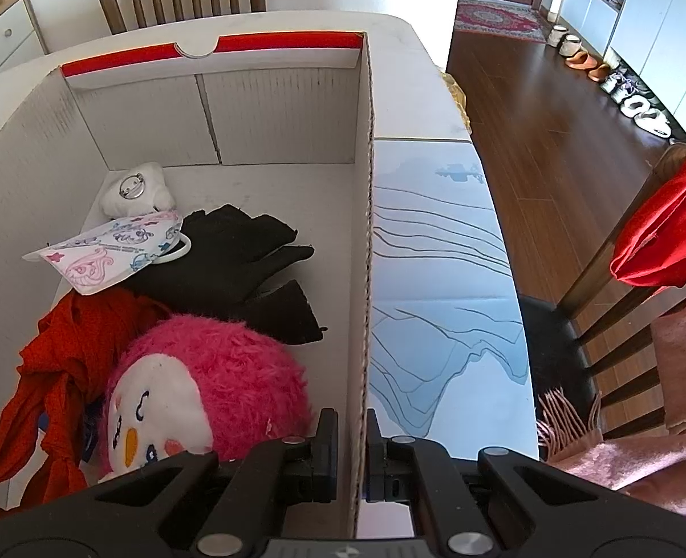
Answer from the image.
Q: So which is further, the spot at pixel (642, 128) or the red-orange cloth located at (60, 382)? Format: JSON
A: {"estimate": "spot at pixel (642, 128)"}
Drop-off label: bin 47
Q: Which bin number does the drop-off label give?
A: Bin 47
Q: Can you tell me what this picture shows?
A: A gripper is over the edge of an open cardboard box on a table, with a fluffy pink plush toy, a black glove, a patterned face mask, a reddish cloth and a small white item inside.
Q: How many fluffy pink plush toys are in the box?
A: One
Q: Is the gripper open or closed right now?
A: Slightly open, around the box's edge
Q: Tell which is farther away: the red cloth located at (681, 234) or the light blue sheet located at (442, 291). Format: JSON
A: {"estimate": "red cloth"}
